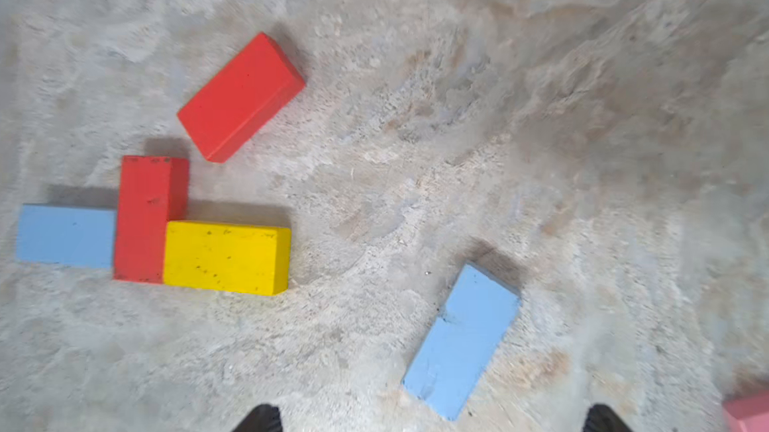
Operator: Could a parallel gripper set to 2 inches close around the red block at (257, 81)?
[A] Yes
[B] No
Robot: [A] Yes
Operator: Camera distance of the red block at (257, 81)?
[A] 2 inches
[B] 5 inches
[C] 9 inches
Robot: [C] 9 inches
